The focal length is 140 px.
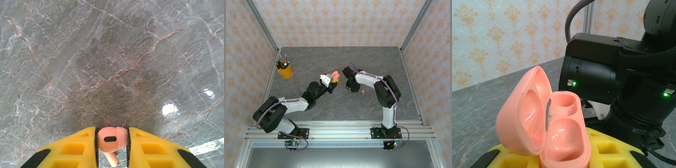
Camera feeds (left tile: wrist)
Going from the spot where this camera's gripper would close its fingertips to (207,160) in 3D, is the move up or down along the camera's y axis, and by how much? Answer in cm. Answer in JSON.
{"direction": "down", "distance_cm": 1.9}

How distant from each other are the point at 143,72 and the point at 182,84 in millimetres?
24

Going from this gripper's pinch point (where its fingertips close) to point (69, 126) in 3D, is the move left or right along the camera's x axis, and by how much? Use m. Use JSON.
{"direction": "left", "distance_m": 0.031}

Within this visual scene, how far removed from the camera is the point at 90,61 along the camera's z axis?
0.262ft

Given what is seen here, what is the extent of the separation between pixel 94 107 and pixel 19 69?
0.05 m

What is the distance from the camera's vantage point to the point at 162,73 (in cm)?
7.9

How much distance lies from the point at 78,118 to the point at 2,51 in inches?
2.44

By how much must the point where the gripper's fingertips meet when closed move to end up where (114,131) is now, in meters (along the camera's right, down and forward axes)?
(0.000, -0.005, -0.009)

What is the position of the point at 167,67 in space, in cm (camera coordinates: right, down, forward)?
(3.1, -0.9, 7.7)

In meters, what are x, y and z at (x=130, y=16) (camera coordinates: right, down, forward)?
(0.009, -0.034, 0.071)

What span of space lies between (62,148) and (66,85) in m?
0.04

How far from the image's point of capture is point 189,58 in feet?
0.25

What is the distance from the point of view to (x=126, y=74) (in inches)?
3.17

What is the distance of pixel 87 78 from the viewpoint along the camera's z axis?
0.274 ft

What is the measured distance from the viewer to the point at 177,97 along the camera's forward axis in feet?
0.27

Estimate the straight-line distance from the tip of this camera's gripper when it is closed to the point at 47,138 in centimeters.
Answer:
5.0

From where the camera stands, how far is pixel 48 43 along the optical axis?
0.08m

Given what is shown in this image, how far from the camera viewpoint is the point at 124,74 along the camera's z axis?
0.08 meters

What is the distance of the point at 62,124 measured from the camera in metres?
0.10

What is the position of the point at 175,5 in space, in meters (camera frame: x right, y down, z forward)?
(0.031, -0.038, 0.068)

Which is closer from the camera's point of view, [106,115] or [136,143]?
[136,143]

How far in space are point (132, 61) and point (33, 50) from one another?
2.31 inches

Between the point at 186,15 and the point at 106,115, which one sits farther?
the point at 106,115

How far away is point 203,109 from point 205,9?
2.20 inches
